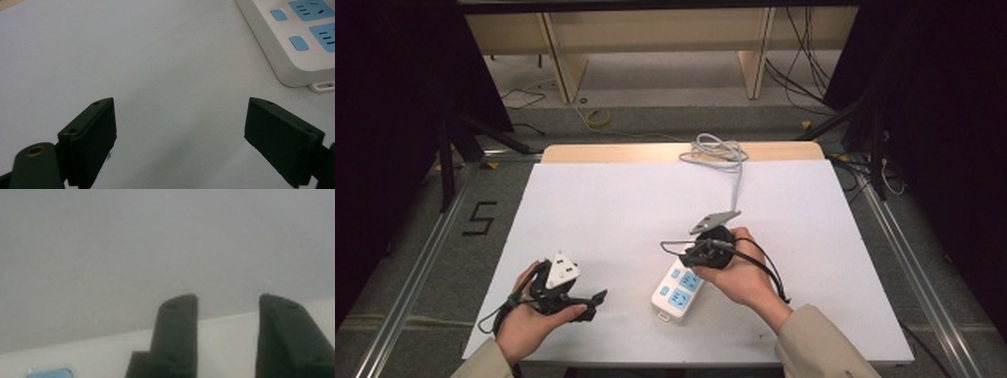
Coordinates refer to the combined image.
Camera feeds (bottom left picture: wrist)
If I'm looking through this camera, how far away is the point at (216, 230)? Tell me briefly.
Approximately 20.5 centimeters.
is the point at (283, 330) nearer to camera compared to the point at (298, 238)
yes
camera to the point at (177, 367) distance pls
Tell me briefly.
Its depth is about 7.3 centimeters.
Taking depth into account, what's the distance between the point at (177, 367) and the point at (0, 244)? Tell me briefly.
I get 17.3 centimeters.
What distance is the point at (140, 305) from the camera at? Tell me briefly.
Roughly 19.2 centimeters from the viewpoint.
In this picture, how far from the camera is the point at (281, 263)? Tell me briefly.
Depth: 19.2 centimeters.
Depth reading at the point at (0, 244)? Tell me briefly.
Its depth is about 21.9 centimeters.
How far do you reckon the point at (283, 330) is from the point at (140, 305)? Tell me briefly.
Close to 11.6 centimeters.
